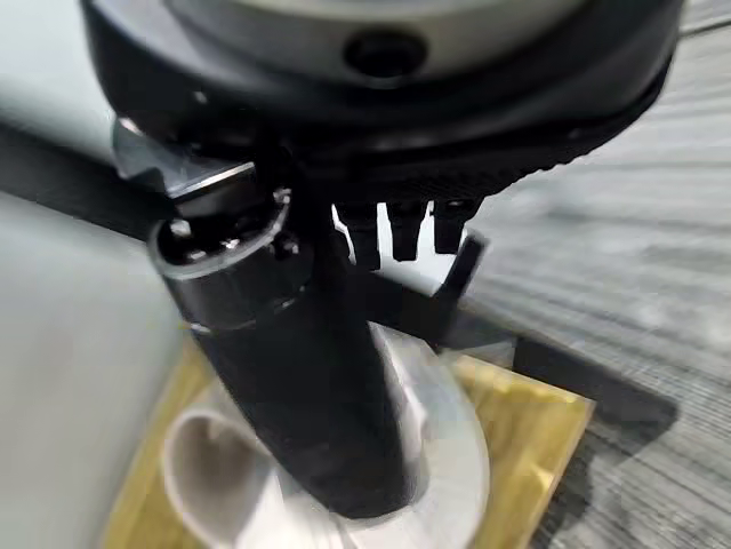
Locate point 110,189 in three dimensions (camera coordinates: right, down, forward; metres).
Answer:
(-0.081, -0.031, 0.110)

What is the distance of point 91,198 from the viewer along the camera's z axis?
0.108 metres

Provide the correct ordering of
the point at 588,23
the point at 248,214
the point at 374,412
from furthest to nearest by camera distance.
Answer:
the point at 374,412, the point at 248,214, the point at 588,23

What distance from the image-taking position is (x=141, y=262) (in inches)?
12.01

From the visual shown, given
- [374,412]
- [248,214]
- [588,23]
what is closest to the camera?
[588,23]

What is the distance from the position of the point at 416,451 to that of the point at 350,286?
0.213 ft

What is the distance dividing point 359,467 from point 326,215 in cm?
6.8

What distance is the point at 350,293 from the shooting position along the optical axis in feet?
0.236

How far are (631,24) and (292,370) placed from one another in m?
0.072

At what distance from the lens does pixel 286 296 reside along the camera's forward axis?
2.43 inches

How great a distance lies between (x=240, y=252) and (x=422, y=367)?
7.8 centimetres

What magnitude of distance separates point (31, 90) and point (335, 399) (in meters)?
0.328

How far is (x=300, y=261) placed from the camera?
2.37 inches

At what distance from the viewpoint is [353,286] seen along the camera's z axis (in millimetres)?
74

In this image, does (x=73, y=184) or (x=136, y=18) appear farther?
(x=73, y=184)

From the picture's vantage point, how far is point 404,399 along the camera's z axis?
0.348ft

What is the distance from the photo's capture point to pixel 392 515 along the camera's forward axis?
0.111m

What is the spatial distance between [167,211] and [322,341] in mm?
83

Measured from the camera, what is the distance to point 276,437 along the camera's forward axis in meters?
0.080

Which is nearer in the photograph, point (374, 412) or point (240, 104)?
point (240, 104)

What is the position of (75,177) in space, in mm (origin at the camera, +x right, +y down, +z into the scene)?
(-88, -33, 106)

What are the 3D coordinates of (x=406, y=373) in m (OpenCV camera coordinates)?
(0.014, 0.028, 0.113)

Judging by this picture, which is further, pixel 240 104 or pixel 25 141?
pixel 25 141
